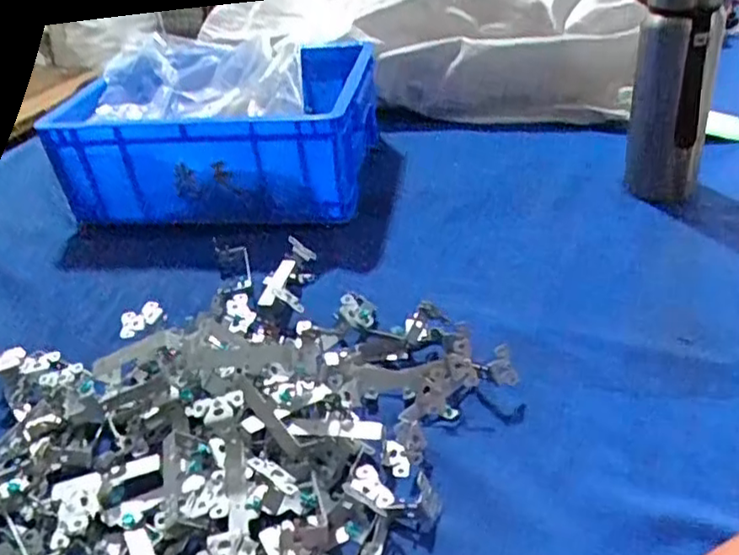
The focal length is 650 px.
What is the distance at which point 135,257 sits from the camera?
26.40 inches

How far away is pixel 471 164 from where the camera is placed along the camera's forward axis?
0.91 meters

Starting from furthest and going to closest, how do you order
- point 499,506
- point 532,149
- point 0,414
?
point 532,149
point 0,414
point 499,506

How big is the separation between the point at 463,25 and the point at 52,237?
0.55 m

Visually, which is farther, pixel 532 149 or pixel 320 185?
pixel 532 149

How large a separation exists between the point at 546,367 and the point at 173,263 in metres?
0.38

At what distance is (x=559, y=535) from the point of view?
1.309ft

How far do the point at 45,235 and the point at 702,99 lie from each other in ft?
2.48

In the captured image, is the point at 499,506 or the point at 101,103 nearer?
the point at 499,506

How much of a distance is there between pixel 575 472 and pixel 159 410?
288 mm

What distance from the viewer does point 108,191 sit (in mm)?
708

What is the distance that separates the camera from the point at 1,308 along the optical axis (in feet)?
2.04

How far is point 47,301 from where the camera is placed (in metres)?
0.63

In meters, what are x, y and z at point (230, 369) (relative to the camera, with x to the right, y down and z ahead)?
(-0.097, 0.064, 0.456)

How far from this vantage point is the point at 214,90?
76.8 centimetres

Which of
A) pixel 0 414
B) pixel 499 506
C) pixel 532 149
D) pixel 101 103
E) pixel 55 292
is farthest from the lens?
pixel 532 149

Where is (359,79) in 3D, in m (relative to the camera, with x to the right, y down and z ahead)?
(-0.010, -0.203, 0.673)

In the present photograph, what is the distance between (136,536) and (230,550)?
6.5 centimetres

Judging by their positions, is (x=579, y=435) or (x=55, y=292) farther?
(x=55, y=292)

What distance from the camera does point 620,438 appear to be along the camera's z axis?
17.73 inches

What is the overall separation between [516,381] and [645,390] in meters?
0.09

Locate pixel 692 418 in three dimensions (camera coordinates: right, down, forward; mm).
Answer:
(224, 98, 454)

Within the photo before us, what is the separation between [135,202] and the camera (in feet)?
2.34
